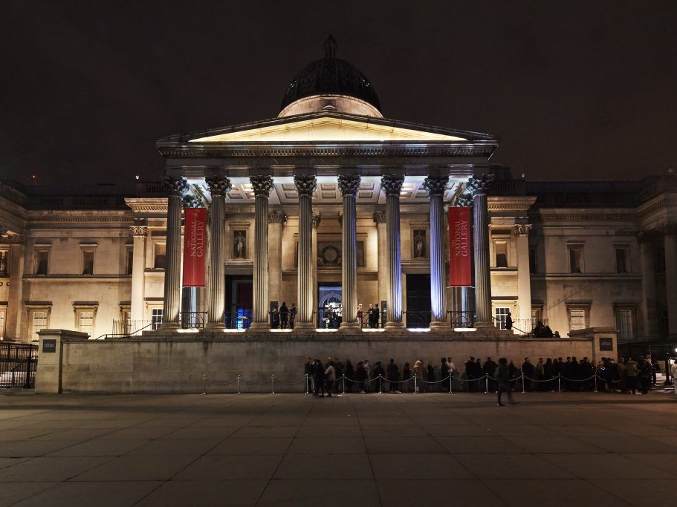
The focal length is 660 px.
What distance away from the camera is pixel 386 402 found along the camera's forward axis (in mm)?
25542

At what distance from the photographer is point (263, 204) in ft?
123

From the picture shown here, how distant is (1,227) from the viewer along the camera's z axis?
49105mm

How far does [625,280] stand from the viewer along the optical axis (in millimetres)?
52329

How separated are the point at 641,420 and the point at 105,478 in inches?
568

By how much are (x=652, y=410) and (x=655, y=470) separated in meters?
11.7

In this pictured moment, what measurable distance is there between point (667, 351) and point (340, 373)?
71.8ft

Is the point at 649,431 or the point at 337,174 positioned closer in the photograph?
the point at 649,431

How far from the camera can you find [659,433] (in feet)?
51.5

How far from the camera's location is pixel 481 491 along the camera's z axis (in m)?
9.61

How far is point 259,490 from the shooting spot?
969 cm

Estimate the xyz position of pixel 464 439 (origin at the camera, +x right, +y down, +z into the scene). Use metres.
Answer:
(2.82, 4.14, 14.83)

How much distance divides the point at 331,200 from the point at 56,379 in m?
21.1

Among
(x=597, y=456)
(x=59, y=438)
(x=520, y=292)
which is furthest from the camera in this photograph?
(x=520, y=292)

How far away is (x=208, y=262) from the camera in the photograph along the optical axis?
43371mm

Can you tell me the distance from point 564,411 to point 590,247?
34572 mm

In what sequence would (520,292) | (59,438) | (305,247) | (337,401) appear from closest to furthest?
1. (59,438)
2. (337,401)
3. (305,247)
4. (520,292)

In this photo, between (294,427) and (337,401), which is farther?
(337,401)

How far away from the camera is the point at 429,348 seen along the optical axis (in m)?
34.3

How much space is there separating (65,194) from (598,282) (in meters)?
45.4

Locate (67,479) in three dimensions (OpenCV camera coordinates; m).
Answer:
(-4.34, 3.62, 10.50)

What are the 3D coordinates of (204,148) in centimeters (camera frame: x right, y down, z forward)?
(-760, -599, 3745)
